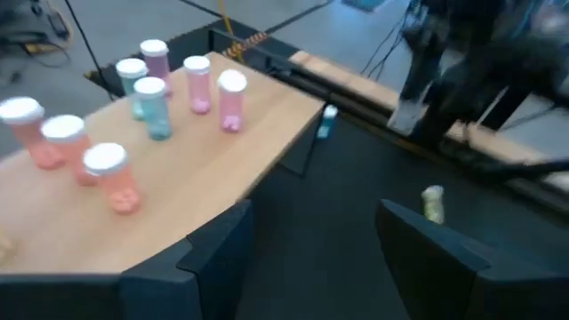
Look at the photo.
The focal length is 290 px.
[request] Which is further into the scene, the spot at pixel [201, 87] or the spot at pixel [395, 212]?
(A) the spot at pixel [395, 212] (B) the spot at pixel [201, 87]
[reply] B
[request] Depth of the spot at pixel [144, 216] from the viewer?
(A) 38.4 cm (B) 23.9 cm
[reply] B
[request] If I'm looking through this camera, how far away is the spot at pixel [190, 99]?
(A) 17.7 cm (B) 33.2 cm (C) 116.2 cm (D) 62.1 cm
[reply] B
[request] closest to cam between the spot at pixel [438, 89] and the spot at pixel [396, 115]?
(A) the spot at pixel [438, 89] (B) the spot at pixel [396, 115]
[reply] A
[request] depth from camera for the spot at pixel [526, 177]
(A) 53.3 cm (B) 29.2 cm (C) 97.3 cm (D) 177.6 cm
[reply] A
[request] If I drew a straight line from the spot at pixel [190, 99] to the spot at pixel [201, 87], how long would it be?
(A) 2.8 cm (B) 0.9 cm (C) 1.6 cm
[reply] A
